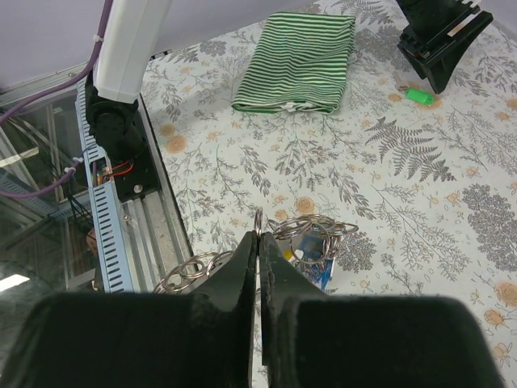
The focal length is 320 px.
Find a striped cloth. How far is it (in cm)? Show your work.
Pixel: (296, 70)
Opposite edges: (251, 61), (346, 67)
Apparent size = √((346 − 251)² + (67 − 61)²) = 95 px
True size ≈ 18.3 cm
Depth = focal length × true size ÷ apparent size = 320 × 18.3 ÷ 95 = 61.6 cm
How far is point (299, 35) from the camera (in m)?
0.647
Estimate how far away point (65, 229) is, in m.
0.519
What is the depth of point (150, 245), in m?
0.473
